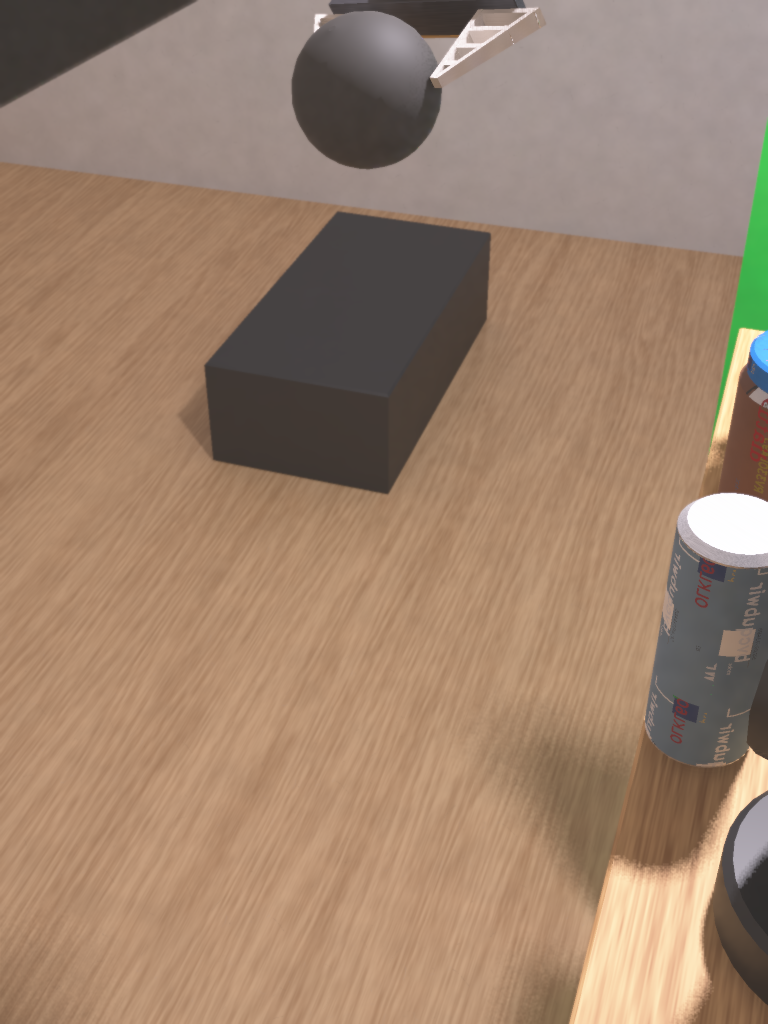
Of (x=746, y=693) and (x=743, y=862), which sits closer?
(x=743, y=862)

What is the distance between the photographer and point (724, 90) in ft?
9.745

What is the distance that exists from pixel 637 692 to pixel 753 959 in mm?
1480

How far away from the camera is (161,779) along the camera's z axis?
186.5cm

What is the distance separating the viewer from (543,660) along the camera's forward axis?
2.058m

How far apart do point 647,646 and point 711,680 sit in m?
1.498

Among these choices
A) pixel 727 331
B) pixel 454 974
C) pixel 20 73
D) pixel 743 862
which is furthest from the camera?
pixel 727 331

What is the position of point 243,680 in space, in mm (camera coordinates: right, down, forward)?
(-214, 256, 2024)

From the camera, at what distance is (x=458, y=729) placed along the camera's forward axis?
6.369 feet

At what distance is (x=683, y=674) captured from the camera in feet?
2.038

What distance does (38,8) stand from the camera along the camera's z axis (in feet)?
0.472

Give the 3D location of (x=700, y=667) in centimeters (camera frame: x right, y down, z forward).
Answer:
(14.6, 7.2, 61.3)

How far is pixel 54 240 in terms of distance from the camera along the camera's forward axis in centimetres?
325.5

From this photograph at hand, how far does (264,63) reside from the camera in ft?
10.689

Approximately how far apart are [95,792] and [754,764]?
1351 mm

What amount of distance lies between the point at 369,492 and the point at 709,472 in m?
1.574

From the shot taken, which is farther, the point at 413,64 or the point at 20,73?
the point at 413,64
